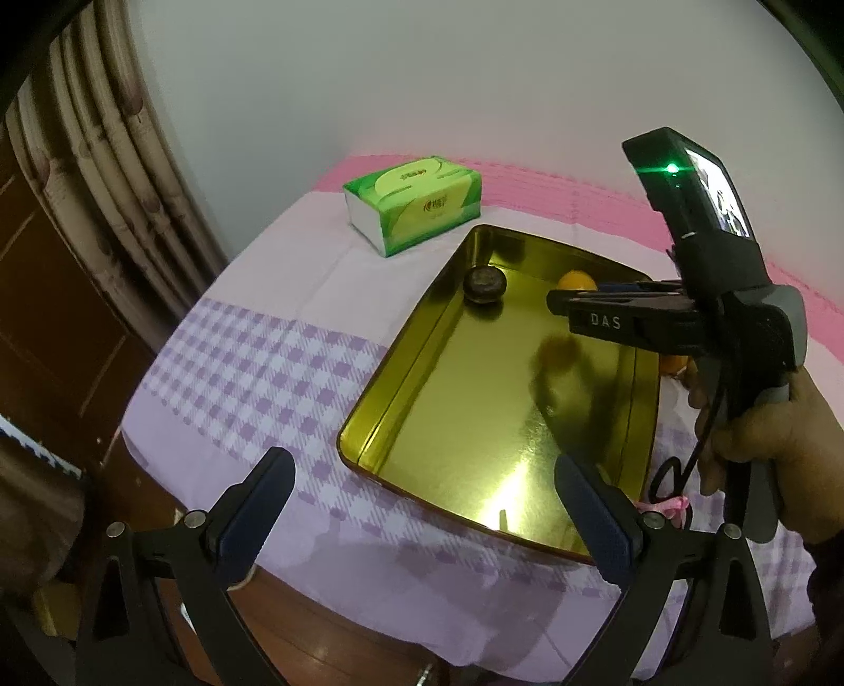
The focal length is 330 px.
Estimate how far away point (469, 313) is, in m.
0.279
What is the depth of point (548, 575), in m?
0.159
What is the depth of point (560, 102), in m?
0.329
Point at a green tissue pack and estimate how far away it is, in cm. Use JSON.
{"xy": [400, 206], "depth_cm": 29.6}
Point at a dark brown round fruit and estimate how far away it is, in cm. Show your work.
Pixel: (485, 284)
Edge pixels: (463, 284), (506, 284)
Span in the image = 506 − 463 = 43 px
Real span ≈ 3.7 cm
Distance from the camera = focal length × real span / span in the image = 330 × 3.7 / 43 = 28.4 cm
